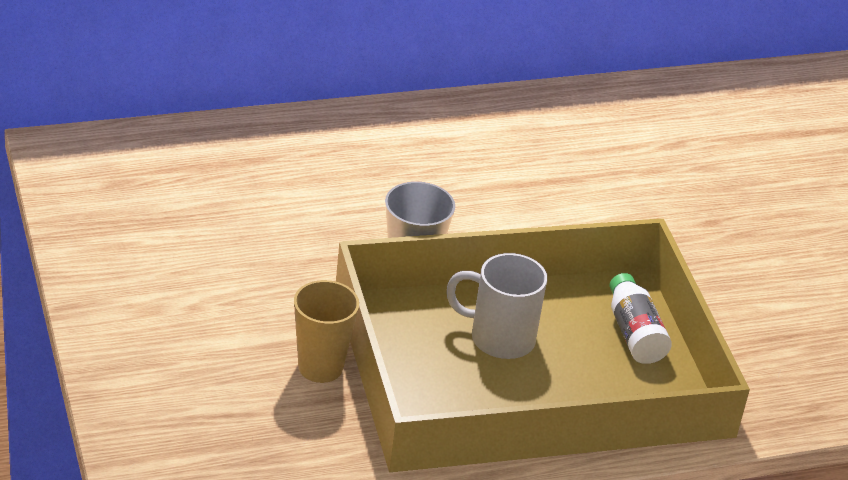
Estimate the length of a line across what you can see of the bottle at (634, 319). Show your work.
Physical size: about 4.6 cm
Edges: (619, 326), (655, 310)
Apparent size = sqrt((655 - 619)^2 + (326 - 310)^2) = 39 px
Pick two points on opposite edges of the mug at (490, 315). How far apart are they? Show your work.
Physical size: about 11.3 cm
Edges: (484, 351), (502, 254)
Apparent size = sqrt((502 - 484)^2 + (351 - 254)^2) = 99 px
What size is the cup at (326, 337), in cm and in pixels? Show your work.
Physical size: about 11.3 cm
Edges: (326, 280), (326, 381)
Apparent size = 381 - 280 = 101 px
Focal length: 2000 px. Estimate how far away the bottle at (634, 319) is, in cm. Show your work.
Distance from the camera = focal length * physical size / apparent size = 2000 * 4.6 / 39 = 235.9 cm
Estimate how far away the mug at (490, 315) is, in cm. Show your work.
Distance from the camera = focal length * physical size / apparent size = 2000 * 11.3 / 99 = 228.3 cm
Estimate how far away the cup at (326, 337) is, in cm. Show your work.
Distance from the camera = focal length * physical size / apparent size = 2000 * 11.3 / 101 = 223.8 cm
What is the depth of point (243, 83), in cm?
261.3
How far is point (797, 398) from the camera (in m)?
2.304
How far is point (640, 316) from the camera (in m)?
2.312
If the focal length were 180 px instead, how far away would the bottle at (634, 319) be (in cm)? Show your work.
Distance from the camera = focal length * physical size / apparent size = 180 * 4.6 / 39 = 21.2 cm
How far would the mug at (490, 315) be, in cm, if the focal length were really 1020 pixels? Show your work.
Distance from the camera = focal length * physical size / apparent size = 1020 * 11.3 / 99 = 116.4 cm
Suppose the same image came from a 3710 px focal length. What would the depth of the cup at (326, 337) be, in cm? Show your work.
Distance from the camera = focal length * physical size / apparent size = 3710 * 11.3 / 101 = 415.1 cm
